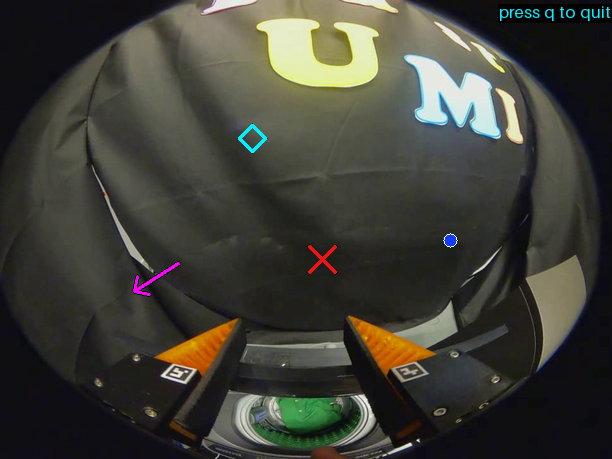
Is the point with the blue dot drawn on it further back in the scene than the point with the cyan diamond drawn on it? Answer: Yes.
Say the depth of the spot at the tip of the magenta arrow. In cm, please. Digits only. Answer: 41.0
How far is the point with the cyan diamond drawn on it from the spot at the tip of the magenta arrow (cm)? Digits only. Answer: 56.8
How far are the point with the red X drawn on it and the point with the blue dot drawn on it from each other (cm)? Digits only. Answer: 51.5
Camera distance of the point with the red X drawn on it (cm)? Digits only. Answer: 65.5
